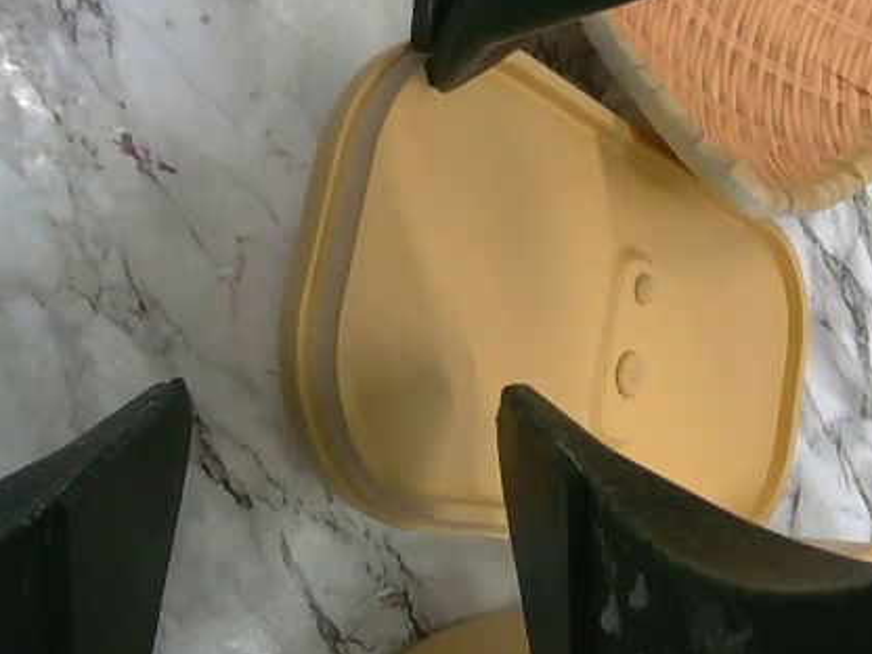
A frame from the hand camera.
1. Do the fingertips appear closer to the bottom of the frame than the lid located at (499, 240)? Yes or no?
Yes.
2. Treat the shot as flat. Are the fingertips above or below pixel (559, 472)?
Above.
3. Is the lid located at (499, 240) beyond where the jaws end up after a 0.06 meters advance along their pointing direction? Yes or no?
No.
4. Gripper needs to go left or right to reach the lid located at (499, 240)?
Right.
